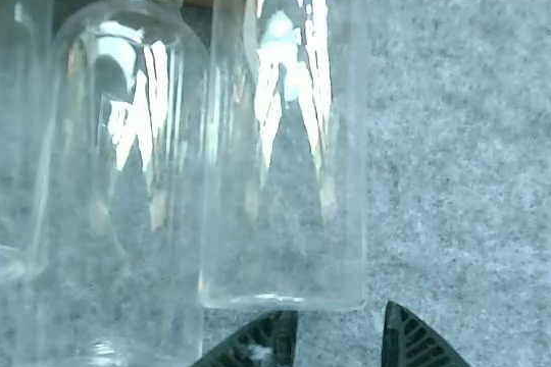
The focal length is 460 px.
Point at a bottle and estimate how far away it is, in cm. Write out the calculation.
Position in the image: (112, 309)
Opposite edges: (38, 181), (201, 184)
Span in the image = sqrt((201 - 38)**2 + (184 - 181)**2) = 163 px
Actual span ~ 4.9 cm
Distance = focal length * actual span / span in the image = 460 * 4.9 / 163 = 13.8 cm
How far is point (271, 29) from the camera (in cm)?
14.6
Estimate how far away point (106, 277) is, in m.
0.137
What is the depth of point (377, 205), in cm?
14.1
